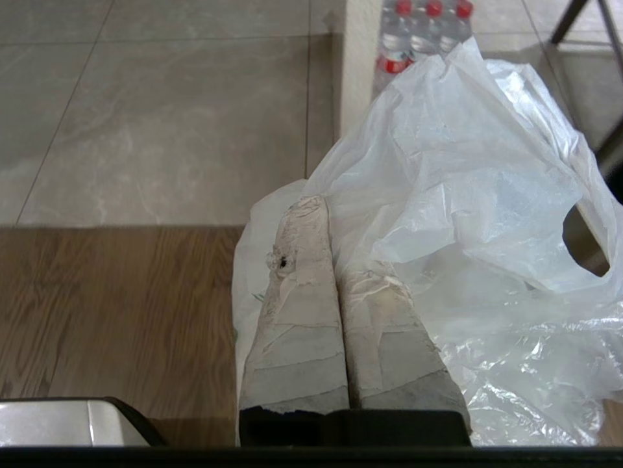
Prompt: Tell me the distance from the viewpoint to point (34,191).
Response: 89.5 cm

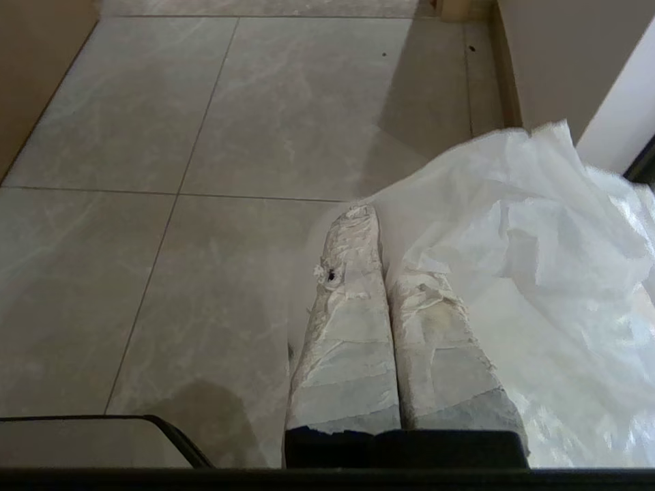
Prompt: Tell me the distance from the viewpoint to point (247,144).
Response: 98.2 cm

